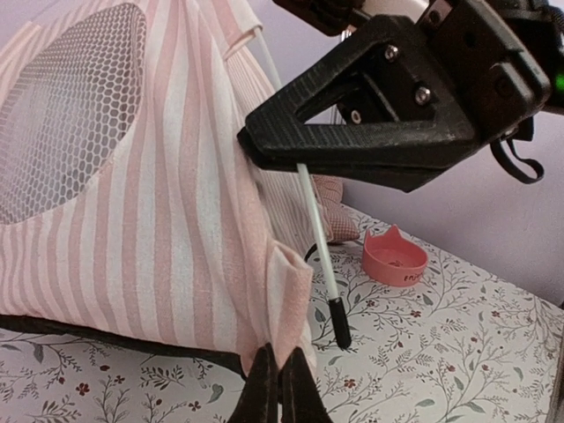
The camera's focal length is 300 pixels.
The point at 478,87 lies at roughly 3.1 inches from the camera.
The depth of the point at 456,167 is 24.0 inches.
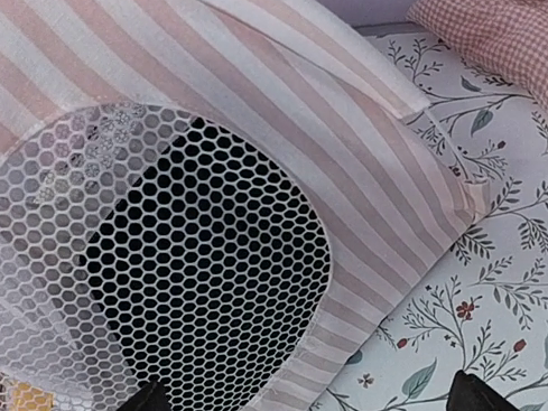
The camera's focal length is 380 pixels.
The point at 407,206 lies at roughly 8.3 inches from the camera.
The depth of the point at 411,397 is 9.0 inches.
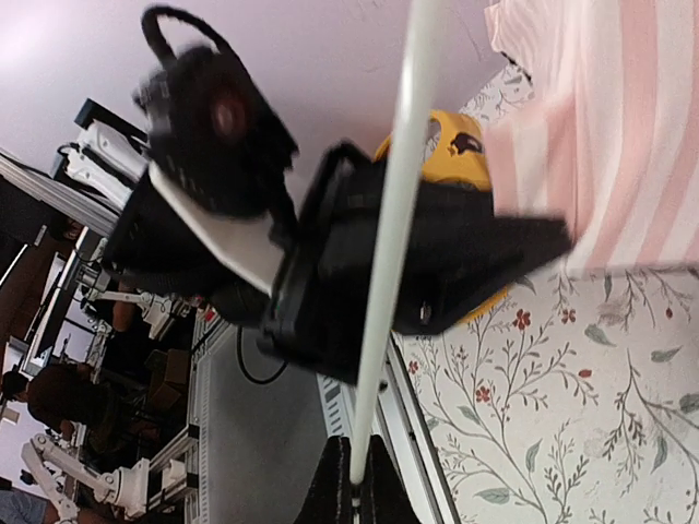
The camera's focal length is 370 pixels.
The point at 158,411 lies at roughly 101.1 inches from the camera.
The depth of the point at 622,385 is 8.6 inches.
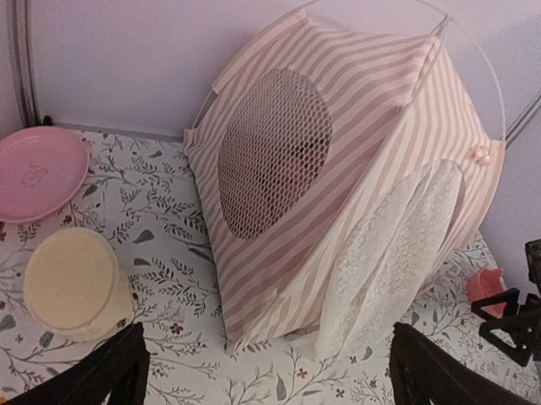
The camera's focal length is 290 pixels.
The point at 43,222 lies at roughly 12.5 inches from the camera.
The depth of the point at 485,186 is 11.8 inches.
